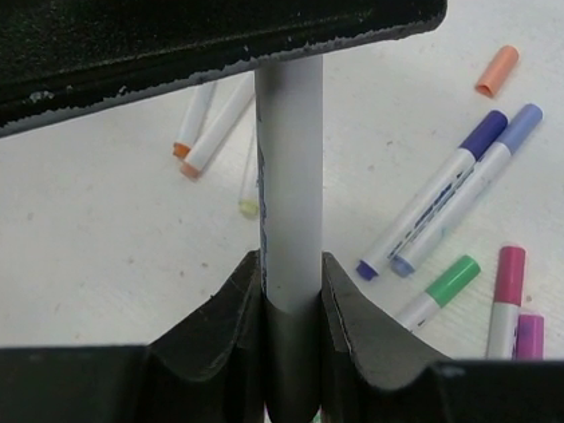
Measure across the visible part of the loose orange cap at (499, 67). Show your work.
Real size: about 3.1 cm
Edge pixels: (483, 94), (512, 47)
Size in pixels = sqrt((512 - 483)^2 + (94 - 47)^2) = 55 px
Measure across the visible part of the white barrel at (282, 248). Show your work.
Real size: about 1.2 cm
Edge pixels: (260, 248), (320, 248)
Size in pixels = 320 - 260 = 60 px
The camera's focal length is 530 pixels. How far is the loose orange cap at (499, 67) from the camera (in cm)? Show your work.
Distance = focal length * real size / size in pixels = 530 * 3.1 / 55 = 29.9 cm
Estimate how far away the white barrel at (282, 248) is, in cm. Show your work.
Distance = focal length * real size / size in pixels = 530 * 1.2 / 60 = 10.6 cm
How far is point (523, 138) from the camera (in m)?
0.30
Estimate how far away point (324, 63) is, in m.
0.34
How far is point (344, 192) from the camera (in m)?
0.32
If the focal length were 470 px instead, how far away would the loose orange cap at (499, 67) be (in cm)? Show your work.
Distance = focal length * real size / size in pixels = 470 * 3.1 / 55 = 26.5 cm
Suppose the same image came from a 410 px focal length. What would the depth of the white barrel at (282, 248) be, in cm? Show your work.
Distance = focal length * real size / size in pixels = 410 * 1.2 / 60 = 8.2 cm
